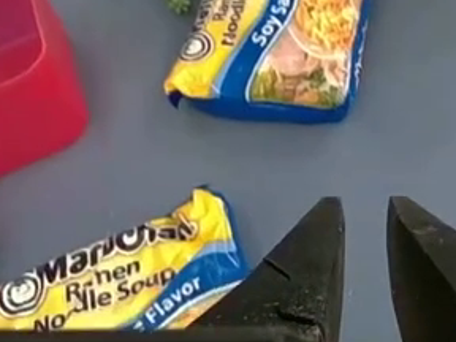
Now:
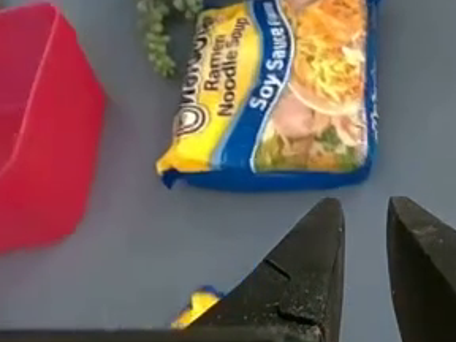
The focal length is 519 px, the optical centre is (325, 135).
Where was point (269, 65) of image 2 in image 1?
[274, 9]
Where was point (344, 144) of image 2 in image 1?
[328, 84]
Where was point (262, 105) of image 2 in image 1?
[262, 41]
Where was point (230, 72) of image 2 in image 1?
[238, 9]
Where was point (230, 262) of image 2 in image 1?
[223, 173]
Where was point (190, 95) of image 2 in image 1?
[200, 25]
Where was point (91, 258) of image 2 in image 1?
[99, 160]
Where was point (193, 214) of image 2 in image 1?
[194, 132]
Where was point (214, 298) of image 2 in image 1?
[209, 194]
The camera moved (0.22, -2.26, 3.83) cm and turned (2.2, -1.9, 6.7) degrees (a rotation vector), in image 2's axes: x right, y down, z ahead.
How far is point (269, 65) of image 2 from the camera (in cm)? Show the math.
Match in image 1: (274, 9)
Lens distortion: small
Corrected for the turn = (274, 9) rotated by (-2.2, 1.9, -6.7) degrees = (279, 36)
Disparity in y = 36 − 65 = -29 px
Pixels from centre = 36 − 135 = -99 px
Depth = (focal length × move down − pixels from centre × move ahead) / disparity = (519 × (-2.26) − (-99) × 3.83) / (-29) = (-1172.94 − (-379.17)) / (-29) = -793.77 / (-29) = 27.4 cm
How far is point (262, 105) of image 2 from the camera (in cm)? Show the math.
Match in image 1: (262, 41)
Lens distortion: small
Corrected for the turn = (262, 41) rotated by (-2.2, 1.9, -6.7) degrees = (270, 69)
Disparity in y = 69 − 105 = -36 px
Pixels from centre = 69 − 135 = -66 px
Depth = (focal length × move down − pixels from centre × move ahead) / disparity = (519 × (-2.26) − (-66) × 3.83) / (-36) = (-1172.94 − (-252.78)) / (-36) = -920.16 / (-36) = 25.6 cm
